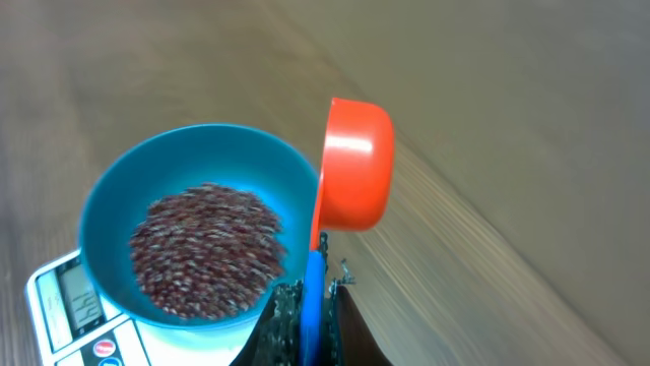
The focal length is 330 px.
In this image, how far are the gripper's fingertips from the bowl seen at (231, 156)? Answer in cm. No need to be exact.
23 cm
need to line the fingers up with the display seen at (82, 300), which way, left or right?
left
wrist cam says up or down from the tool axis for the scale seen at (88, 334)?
down
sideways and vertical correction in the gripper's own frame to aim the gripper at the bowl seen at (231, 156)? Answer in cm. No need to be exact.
left by 9 cm; down by 3 cm
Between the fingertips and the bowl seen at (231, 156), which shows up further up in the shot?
the bowl seen at (231, 156)
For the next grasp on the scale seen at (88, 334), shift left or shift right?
left
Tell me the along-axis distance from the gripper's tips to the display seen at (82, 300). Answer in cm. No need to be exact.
13 cm
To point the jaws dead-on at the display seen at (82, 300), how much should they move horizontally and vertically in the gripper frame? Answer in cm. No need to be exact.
left by 19 cm; down by 12 cm
